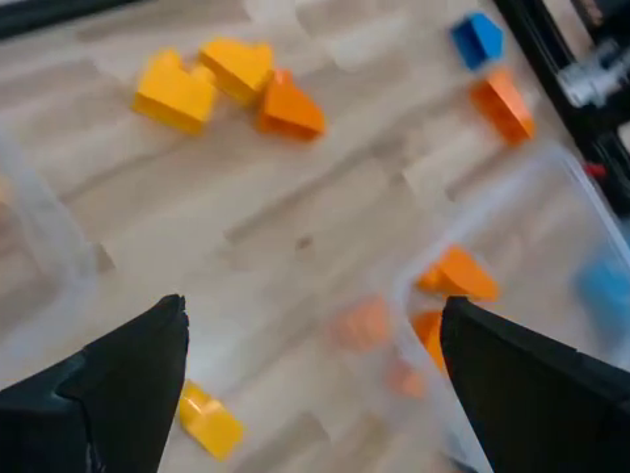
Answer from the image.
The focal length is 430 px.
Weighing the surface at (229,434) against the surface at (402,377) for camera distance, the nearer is the surface at (229,434).
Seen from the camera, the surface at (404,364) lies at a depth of 44.3 cm.
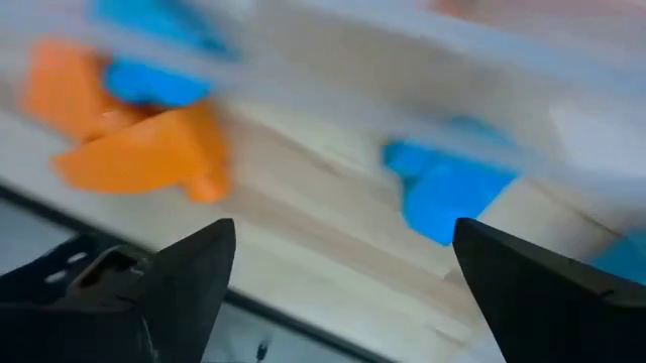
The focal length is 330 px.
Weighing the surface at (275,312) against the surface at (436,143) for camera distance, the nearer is the surface at (436,143).
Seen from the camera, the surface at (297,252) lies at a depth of 23.5 cm.
